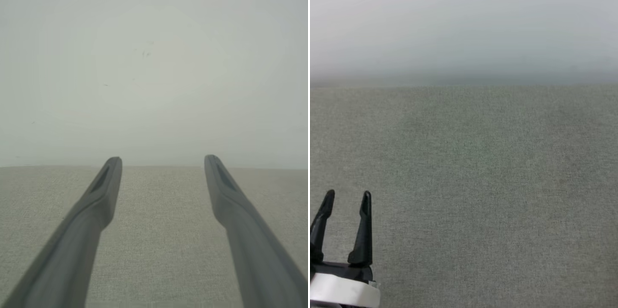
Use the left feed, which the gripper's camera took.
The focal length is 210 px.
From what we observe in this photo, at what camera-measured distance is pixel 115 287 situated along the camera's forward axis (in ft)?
0.762

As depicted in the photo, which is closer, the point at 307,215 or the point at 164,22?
the point at 307,215

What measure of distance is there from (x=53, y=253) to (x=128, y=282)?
20.7cm

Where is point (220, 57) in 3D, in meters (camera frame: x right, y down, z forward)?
(0.188, -0.274, 0.568)

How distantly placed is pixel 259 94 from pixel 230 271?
1.788 feet

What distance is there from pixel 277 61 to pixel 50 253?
0.715 meters

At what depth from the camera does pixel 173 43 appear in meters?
0.550

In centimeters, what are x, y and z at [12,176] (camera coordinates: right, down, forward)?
(-28.6, 4.6, 44.7)

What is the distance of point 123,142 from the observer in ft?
2.166

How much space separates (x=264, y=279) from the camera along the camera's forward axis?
0.052 metres

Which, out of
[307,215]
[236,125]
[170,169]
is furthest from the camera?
[236,125]

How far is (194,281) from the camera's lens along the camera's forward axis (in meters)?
0.238

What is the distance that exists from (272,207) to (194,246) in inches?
6.99

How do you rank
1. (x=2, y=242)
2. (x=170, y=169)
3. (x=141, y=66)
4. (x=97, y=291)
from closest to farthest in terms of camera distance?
1. (x=97, y=291)
2. (x=2, y=242)
3. (x=170, y=169)
4. (x=141, y=66)

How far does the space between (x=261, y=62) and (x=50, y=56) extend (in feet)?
1.919

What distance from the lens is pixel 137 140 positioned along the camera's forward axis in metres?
0.658

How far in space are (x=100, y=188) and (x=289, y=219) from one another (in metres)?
0.360

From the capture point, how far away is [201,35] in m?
0.544

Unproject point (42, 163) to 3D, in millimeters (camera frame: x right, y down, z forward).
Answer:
(-348, 29, 687)

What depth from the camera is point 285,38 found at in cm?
55.0

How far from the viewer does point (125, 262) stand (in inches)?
10.21

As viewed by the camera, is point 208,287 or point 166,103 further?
point 166,103

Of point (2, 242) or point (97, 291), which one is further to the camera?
point (2, 242)
